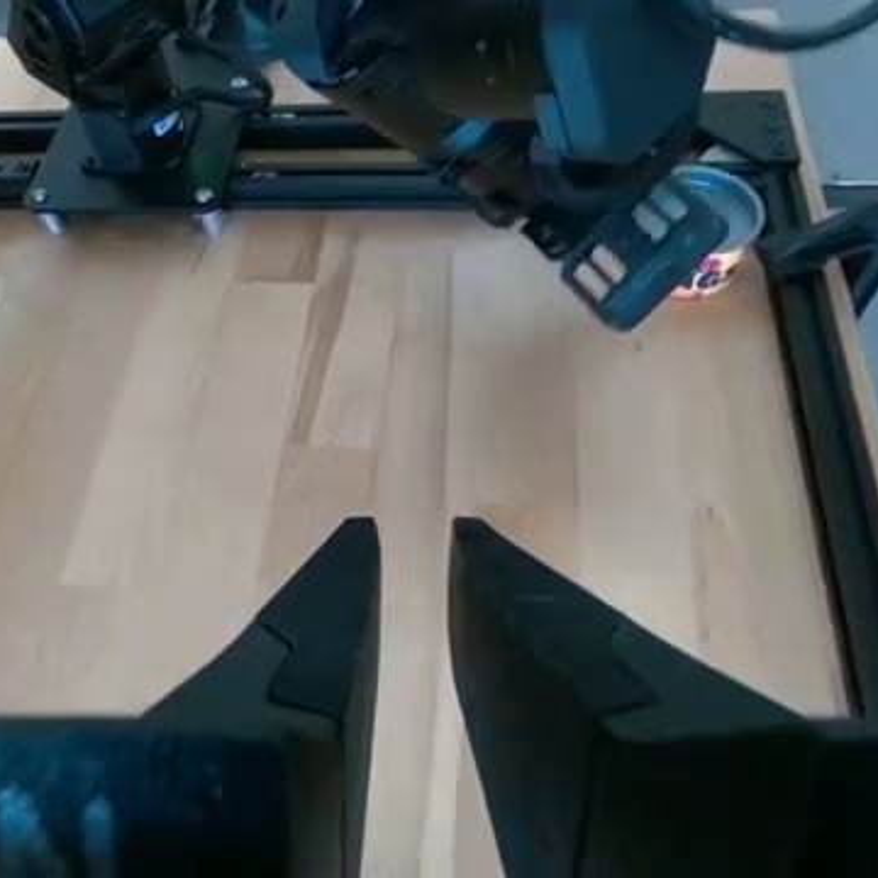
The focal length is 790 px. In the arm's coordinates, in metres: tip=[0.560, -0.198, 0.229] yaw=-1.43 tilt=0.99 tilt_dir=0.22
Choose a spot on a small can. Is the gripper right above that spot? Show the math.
Small can: at (732, 191)
Going straight down, the gripper lands at: (439, 834)
Gap right in the picture: about 0.172 m
Gap up in the picture: about 0.291 m
Picture right, in the arm's axes = (cos(yaw), sin(yaw)) = (cos(-1.43), sin(-1.43)) = (0.140, -0.990)
Picture up, in the arm's axes = (-sin(yaw), cos(yaw)) = (0.990, 0.140)
Move = gap right * picture right + gap up * picture up = 0.172 * (0.140, -0.990) + 0.291 * (0.990, 0.140) = (0.312, -0.130) m
Goal = tip + move = (0.560, -0.198) + (0.312, -0.130) = (0.872, -0.328) m
Length of the move = sqrt(0.312^2 + (-0.130)^2) = 0.338 m
Lined up (within 0.02 m)? 0.338 >= 0.02, so no
